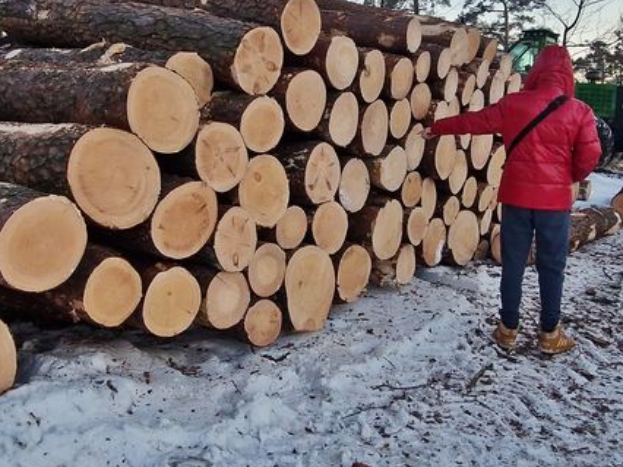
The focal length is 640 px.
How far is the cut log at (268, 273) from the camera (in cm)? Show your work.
Edge pixels: (266, 242), (266, 298)
Physical size ≈ 33.5 cm
Size in the image = 298 - 242 = 56 px
Depth = focal length · physical size / size in the image = 640 · 33.5 / 56 = 382.9 cm
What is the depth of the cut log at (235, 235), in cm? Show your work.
Edge pixels: (235, 206), (235, 272)
Physical size ≈ 37.2 cm
Size in the image = 272 - 206 = 66 px
Depth = focal length · physical size / size in the image = 640 · 37.2 / 66 = 360.7 cm
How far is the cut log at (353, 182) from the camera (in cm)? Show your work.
Edge pixels: (359, 158), (349, 213)
Physical size ≈ 39.4 cm
Size in the image = √((359 - 349)² + (213 - 158)²) = 56 px
Depth = focal length · physical size / size in the image = 640 · 39.4 / 56 = 450.3 cm
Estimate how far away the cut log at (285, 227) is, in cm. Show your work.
Edge pixels: (262, 240), (302, 208)
Physical size ≈ 32.4 cm
Size in the image = √((302 - 262)² + (240 - 208)²) = 51 px
Depth = focal length · physical size / size in the image = 640 · 32.4 / 51 = 406.6 cm
